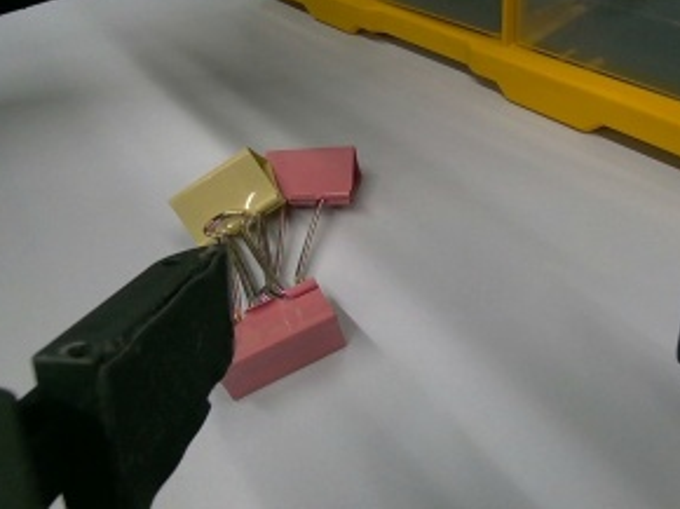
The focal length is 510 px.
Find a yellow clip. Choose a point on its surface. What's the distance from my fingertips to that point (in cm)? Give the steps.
Where the fingertips would meet: at (445, 257), depth ≈ 11.2 cm
Yellow clip: at (226, 195), depth ≈ 21.4 cm
Ahead = object depth - fingertip depth = 21.4 - 11.2 = 10.2 cm
Right of the fingertips ≈ -8.4 cm
Down from the fingertips ≈ -2.0 cm
Total distance = √(ahead² + right² + down²) = √(10.2² + (-8.4)² + (-2.0)²) = 13.4 cm
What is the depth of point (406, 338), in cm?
17.9
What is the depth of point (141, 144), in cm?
29.2
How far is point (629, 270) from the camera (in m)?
0.19
